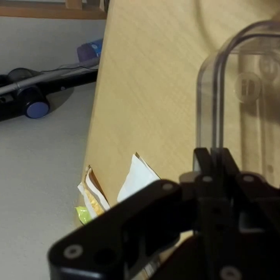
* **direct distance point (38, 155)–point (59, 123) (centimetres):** 17.3
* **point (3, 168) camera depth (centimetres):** 101.0
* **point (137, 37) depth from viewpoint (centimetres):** 37.4
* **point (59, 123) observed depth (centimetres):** 118.6
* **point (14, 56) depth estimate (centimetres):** 114.3
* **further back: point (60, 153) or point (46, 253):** point (60, 153)
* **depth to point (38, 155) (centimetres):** 107.0
